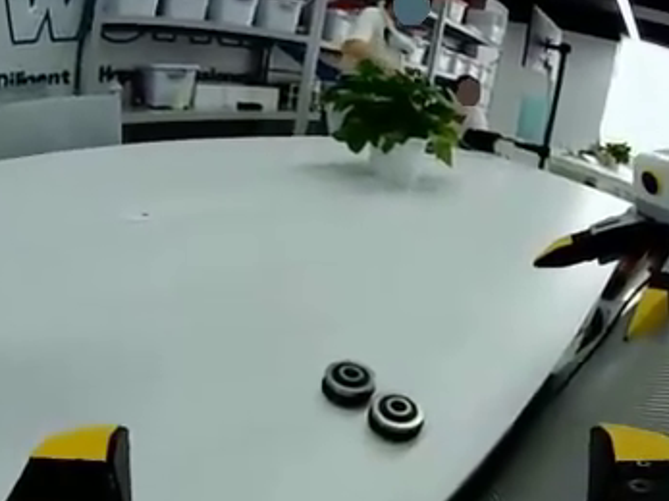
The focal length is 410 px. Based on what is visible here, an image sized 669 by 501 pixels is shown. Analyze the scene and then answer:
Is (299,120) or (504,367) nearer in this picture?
(504,367)

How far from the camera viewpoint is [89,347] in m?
0.327

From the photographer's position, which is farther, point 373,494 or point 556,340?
point 556,340

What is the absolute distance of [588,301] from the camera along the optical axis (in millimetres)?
552

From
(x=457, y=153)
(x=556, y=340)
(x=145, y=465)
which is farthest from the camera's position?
(x=457, y=153)

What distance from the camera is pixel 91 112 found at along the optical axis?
107.1 cm

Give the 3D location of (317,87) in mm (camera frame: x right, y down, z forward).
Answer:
(-153, -1256, 2990)

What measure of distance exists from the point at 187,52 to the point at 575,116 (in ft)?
16.748

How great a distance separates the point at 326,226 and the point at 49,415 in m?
0.522

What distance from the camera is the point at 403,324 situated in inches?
17.54

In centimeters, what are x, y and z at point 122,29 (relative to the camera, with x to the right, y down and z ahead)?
(-138.6, -138.0, 207.3)

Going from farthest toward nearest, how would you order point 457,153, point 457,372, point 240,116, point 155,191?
1. point 240,116
2. point 457,153
3. point 155,191
4. point 457,372

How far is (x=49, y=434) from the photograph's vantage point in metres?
0.229

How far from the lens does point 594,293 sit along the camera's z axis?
58.3cm

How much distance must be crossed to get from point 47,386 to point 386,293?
0.394m

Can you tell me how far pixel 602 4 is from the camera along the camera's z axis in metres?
3.811

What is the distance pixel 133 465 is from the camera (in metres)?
0.231

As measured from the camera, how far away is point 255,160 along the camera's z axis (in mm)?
1063

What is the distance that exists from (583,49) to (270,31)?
4883mm

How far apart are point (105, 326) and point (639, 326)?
48.0cm

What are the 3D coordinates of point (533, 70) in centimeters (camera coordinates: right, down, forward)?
(107.0, -99.9, 189.7)

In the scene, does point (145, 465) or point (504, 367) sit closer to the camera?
point (145, 465)

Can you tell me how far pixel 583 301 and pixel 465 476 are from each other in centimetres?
42.5
